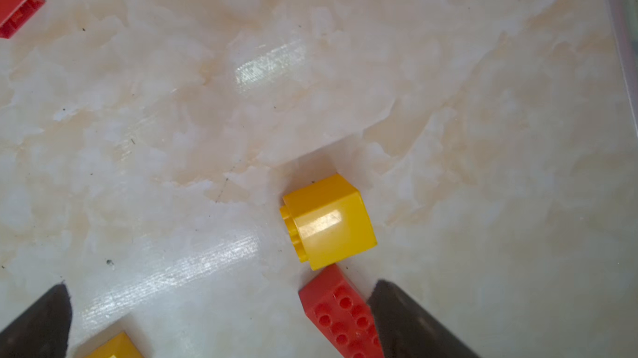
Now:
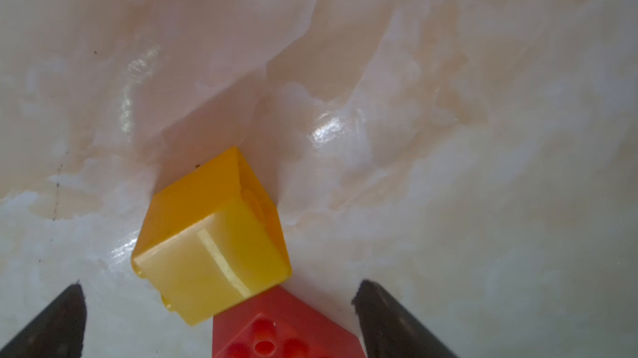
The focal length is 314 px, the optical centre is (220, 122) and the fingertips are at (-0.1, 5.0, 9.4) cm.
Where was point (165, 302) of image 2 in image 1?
[301, 253]
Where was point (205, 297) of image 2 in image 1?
[329, 250]
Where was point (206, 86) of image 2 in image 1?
[329, 136]
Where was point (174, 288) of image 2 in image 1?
[312, 240]
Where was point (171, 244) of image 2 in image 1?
[316, 214]
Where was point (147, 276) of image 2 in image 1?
[297, 232]
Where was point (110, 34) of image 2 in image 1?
[285, 99]
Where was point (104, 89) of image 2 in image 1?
[273, 127]
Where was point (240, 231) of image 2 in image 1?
[356, 213]
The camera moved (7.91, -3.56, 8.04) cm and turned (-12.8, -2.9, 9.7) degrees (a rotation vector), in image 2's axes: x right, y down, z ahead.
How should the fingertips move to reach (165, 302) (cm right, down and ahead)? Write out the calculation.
Match in image 1: (301, 253)
Lens distortion: small
Corrected for the turn = (301, 253) rotated by (12.8, 2.9, -9.7) degrees = (327, 162)
Disparity in x = 327 - 165 = 162 px
Pixels from centre = 327 - 220 = 107 px
Depth = (focal length * move right - pixels from centre * move ahead) / disparity = (314 * 7.91 - 107 * 8.04) / 162 = (2483.74 - 860.28) / 162 = 1623.46 / 162 = 10.0 cm
Right of the camera ≈ -1.8 cm
Down from the camera ≈ 5.4 cm
From the fingertips = (right, down, depth) - fingertips = (-1.8, 5.4, 10.0) - (-0.1, 5.0, 9.4) = (-1.7, 0.4, 0.6) cm
Would the fingertips close on that exact spot? yes
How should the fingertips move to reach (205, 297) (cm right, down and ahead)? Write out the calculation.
Match in image 1: (329, 250)
Lens distortion: small
Corrected for the turn = (329, 250) rotated by (12.8, 2.9, -9.7) degrees = (354, 156)
Disparity in x = 354 - 205 = 149 px
Pixels from centre = 354 - 220 = 134 px
Depth = (focal length * move right - pixels from centre * move ahead) / disparity = (314 * 7.91 - 134 * 8.04) / 149 = (2483.74 - 1077.36) / 149 = 1406.38 / 149 = 9.4 cm
Right of the camera ≈ -0.5 cm
Down from the camera ≈ 4.9 cm
From the fingertips = (right, down, depth) - fingertips = (-0.5, 4.9, 9.4) - (-0.1, 5.0, 9.4) = (-0.4, -0.1, 0.0) cm
Would the fingertips close on that exact spot? yes
